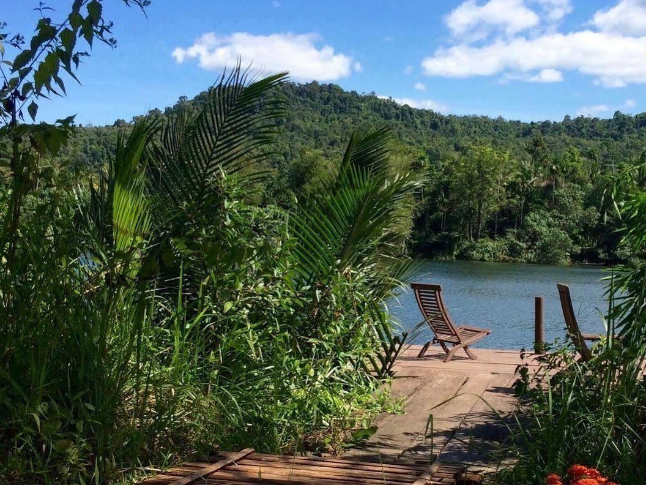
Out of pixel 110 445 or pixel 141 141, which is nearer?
pixel 110 445

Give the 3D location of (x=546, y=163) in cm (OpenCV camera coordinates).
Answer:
(1536, -545, 5925)

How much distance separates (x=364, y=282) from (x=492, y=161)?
49421mm

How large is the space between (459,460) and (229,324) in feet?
4.65

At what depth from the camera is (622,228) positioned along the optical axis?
4610 mm

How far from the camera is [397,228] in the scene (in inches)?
227

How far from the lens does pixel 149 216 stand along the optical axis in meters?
5.14

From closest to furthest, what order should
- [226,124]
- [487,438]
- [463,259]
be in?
[487,438] < [226,124] < [463,259]

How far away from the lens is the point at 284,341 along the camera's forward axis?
4.69 meters

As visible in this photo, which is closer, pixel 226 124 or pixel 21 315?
pixel 21 315

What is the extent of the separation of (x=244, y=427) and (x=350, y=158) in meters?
2.17

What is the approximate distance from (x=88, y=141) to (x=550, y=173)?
5291cm

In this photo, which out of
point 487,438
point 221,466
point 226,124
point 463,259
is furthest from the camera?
point 463,259

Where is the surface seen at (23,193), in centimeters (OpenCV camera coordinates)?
(-119, -20, 370)

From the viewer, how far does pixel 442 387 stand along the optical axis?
5.82 metres

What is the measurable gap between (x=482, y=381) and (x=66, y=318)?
3107mm

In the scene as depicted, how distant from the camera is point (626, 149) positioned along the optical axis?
525 cm

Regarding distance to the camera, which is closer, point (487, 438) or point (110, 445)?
point (110, 445)

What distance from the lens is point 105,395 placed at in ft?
11.9

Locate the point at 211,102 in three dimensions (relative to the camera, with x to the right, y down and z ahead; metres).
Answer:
(-0.70, -0.89, 5.74)

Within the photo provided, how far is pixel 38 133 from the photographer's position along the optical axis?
3.57 m

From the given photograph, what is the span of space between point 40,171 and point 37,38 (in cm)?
55

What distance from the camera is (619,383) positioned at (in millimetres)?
3527
